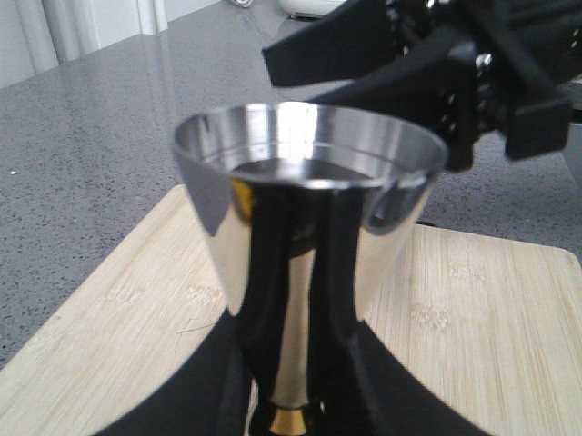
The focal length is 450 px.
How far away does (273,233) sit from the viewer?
6.3cm

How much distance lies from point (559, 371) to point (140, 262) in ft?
0.742

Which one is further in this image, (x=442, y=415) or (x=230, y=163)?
(x=230, y=163)

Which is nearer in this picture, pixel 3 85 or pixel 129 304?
pixel 129 304

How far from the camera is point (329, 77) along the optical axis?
0.809ft

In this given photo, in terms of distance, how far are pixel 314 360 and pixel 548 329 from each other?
0.202m

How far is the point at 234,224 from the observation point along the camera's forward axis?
0.066 m

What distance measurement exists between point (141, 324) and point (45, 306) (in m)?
0.072

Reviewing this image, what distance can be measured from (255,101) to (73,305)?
0.357 meters

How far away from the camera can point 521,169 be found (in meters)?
0.418

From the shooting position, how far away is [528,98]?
14.3 centimetres

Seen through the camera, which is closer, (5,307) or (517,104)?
(517,104)

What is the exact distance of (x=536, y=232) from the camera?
0.336m

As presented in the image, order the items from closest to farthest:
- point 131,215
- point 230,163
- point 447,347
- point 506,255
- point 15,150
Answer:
point 230,163 < point 447,347 < point 506,255 < point 131,215 < point 15,150

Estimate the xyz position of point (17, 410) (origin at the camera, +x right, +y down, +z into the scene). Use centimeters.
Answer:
(-11.4, 8.7, 18.7)

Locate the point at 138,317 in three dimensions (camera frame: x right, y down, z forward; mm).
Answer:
(-79, 60, 232)

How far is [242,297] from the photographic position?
76 millimetres

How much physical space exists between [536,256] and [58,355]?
0.274 metres

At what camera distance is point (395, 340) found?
22.4cm

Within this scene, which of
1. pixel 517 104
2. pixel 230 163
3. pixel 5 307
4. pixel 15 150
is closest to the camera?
pixel 230 163

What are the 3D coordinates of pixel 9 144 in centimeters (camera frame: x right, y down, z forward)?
(-26.3, -5.1, 42.3)

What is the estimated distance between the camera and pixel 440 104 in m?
0.170
